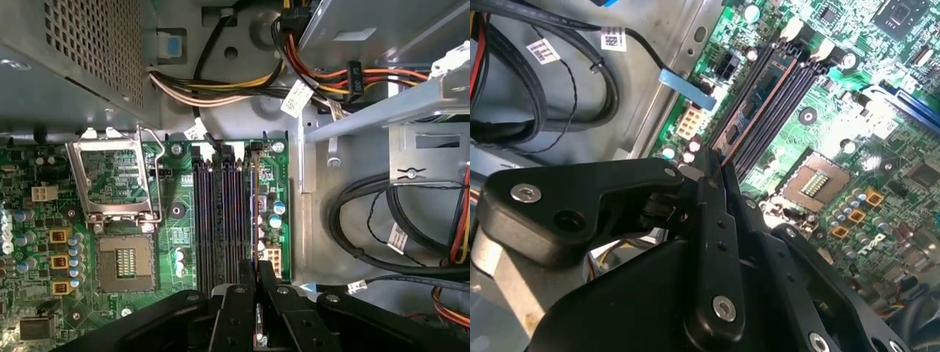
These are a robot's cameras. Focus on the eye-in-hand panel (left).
**Question:** Does the CPU socket seen at column 121, row 259 surpass 9 cm in width? True or false?
**Answer:** False.

**Question:** Please report the distance between the lens and the CPU socket seen at column 121, row 259. Answer in centimeters.
**Answer:** Roughly 20.7 cm.

**Question:** Hey, which is nearer the camera, the perforated power supply seen at column 74, row 51 or the green board seen at column 44, row 242?
**Answer:** The perforated power supply, by the look of it.

